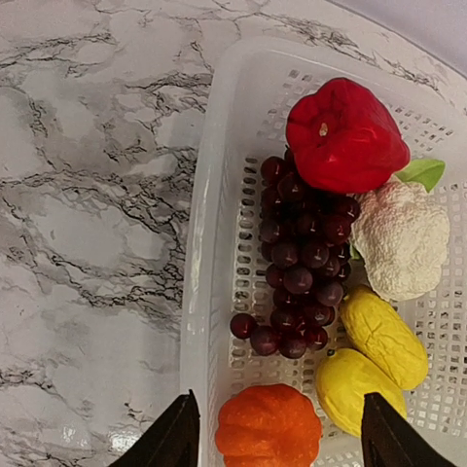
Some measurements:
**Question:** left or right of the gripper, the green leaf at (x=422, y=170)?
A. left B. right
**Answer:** B

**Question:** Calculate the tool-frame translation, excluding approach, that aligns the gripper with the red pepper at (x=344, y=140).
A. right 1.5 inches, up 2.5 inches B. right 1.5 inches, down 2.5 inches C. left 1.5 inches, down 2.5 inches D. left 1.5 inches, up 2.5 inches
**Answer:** A

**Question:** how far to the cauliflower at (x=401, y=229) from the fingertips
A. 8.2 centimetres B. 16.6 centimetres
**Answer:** B

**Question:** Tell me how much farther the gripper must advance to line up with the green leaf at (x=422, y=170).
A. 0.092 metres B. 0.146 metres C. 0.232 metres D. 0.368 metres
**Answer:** C

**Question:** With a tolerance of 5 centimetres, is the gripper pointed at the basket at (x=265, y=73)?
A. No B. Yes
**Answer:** A

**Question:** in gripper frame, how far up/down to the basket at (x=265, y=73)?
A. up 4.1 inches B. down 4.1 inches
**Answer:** A

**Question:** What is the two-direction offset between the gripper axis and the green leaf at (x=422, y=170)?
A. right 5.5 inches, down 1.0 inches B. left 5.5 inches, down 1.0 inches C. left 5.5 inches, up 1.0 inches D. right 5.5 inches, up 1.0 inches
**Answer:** D

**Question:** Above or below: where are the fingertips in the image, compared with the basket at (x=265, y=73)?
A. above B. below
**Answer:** B

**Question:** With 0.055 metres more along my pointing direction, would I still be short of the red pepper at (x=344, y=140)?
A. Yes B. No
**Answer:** A

